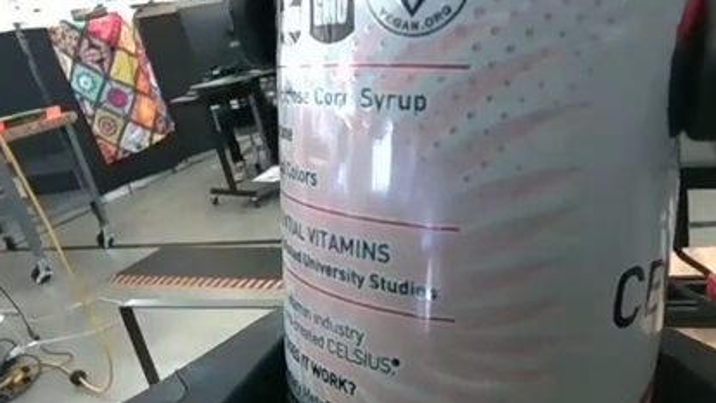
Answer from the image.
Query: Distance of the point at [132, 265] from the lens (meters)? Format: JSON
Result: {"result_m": 3.63}
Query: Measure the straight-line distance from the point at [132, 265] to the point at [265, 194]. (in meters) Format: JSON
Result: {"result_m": 1.12}
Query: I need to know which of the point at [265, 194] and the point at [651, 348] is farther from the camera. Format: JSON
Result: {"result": "point at [265, 194]"}
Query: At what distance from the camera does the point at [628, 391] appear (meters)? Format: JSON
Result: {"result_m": 0.07}
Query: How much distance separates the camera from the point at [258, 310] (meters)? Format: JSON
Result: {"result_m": 2.66}
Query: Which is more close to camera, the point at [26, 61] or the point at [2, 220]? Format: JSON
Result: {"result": "point at [2, 220]"}
